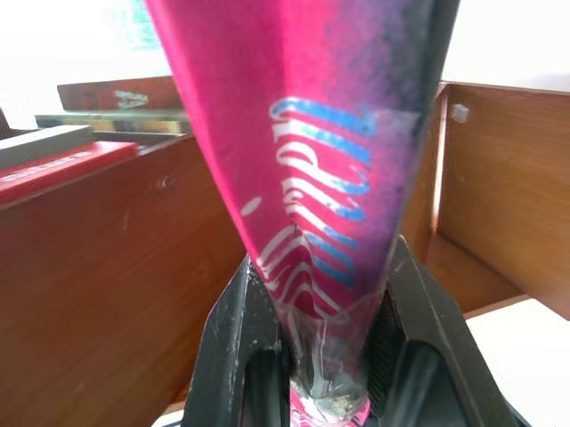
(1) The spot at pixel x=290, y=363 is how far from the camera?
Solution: 2.7 inches
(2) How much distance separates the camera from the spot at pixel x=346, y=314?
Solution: 2.4 inches
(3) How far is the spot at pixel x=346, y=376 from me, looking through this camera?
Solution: 2.7 inches
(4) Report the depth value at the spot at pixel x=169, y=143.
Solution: 8.9 inches
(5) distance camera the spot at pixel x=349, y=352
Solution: 2.5 inches
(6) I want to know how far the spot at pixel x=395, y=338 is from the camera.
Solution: 2.4 inches
